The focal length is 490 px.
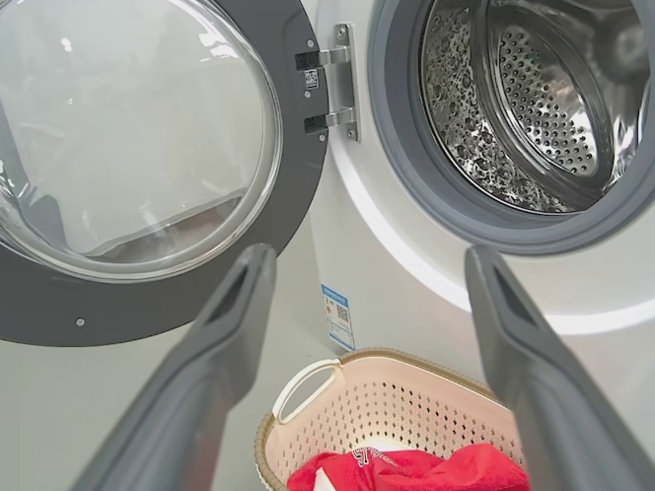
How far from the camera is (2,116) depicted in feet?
1.166

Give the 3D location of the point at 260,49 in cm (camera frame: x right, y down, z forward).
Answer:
(-6.2, -18.2, 45.7)

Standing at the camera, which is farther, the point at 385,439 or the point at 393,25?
the point at 385,439

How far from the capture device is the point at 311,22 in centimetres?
51.2

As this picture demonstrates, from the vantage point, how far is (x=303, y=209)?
1.772 feet

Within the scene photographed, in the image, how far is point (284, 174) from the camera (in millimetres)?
505

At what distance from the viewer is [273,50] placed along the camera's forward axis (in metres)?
0.465

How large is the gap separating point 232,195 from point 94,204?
11.7 cm

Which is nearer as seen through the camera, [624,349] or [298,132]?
[624,349]

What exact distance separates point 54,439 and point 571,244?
68.0 centimetres

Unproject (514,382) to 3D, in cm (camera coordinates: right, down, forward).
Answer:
(3.0, 2.2, 7.7)

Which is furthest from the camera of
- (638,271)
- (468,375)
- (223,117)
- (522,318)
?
(468,375)

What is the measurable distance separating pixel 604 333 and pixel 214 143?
371 mm

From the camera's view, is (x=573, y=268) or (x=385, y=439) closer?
(x=573, y=268)

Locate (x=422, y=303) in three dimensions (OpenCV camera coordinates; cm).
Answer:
(10.7, 6.5, 53.8)

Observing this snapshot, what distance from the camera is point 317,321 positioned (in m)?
0.860

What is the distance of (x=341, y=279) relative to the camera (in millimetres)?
646

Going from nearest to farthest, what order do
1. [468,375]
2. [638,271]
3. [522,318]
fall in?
[522,318], [638,271], [468,375]

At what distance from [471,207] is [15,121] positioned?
39.5 cm

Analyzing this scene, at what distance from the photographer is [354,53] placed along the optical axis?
508mm

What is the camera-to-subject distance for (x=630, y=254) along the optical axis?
14.46 inches

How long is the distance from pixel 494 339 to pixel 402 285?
1.553ft

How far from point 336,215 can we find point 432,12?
247mm
